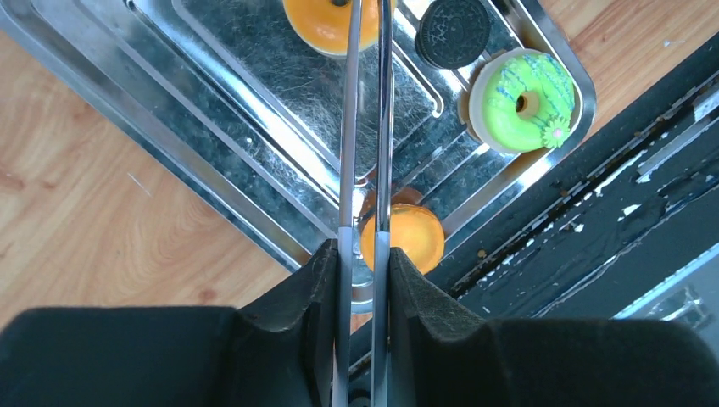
- If the image is covered over from the bottom upward, is the black sandwich cookie at x=454, y=32 hidden before the orange bun at x=411, y=233?
- no
- From the viewpoint of someone looking back toward the camera, is the orange donut at x=322, y=21 right of the black sandwich cookie at x=454, y=32?
- yes
- After the orange donut at x=322, y=21 and the black sandwich cookie at x=454, y=32 trade places, the orange donut at x=322, y=21 ends up on which side of where it started in the image, right or left?
- right
